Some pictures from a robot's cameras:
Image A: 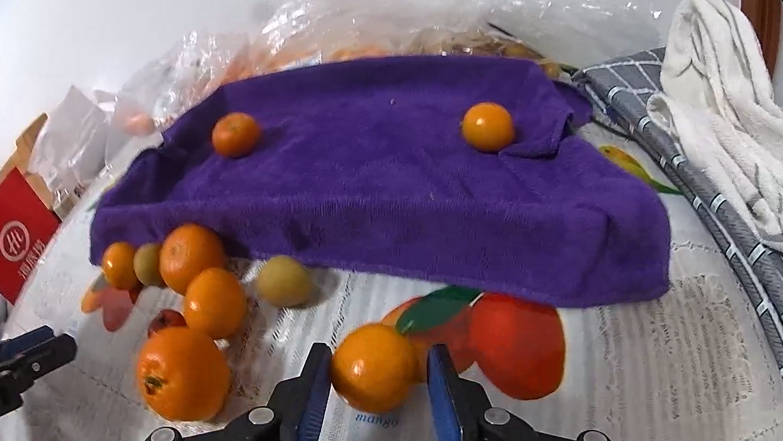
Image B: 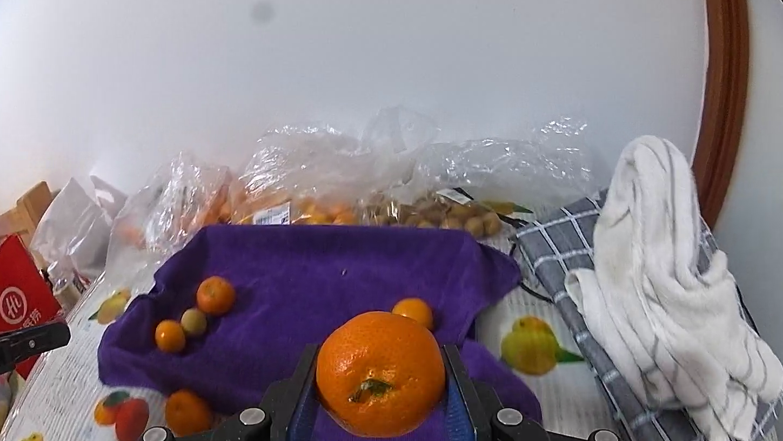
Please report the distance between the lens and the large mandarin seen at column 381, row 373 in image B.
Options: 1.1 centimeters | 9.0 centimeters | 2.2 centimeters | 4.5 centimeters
9.0 centimeters
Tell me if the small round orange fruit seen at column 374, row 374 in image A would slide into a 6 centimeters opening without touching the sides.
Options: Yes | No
Yes
